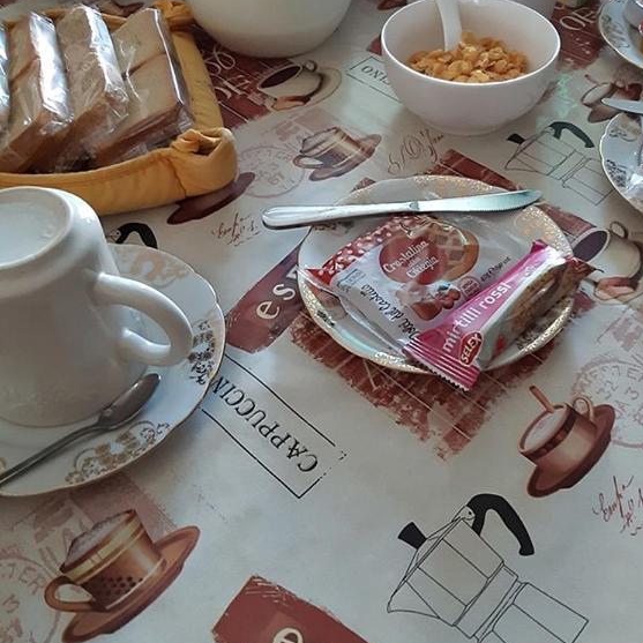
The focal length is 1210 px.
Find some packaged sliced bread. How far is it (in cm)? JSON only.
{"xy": [90, 83], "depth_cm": 89.3}
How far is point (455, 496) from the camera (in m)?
0.721
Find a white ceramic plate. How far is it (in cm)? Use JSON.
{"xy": [411, 191], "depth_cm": 88.2}
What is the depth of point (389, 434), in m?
0.749
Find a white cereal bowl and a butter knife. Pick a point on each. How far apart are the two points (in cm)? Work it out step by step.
White cereal bowl: at (469, 97), depth ≈ 90.4 cm
Butter knife: at (398, 209), depth ≈ 85.1 cm
Offset across the image ≈ 10.1 cm
Depth offset = 90.4 − 85.1 = 5.3 cm
Total distance = √(offset across the image² + depth offset²) = √(10.1² + 5.3²) = 11.4 cm
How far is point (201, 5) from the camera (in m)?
1.012
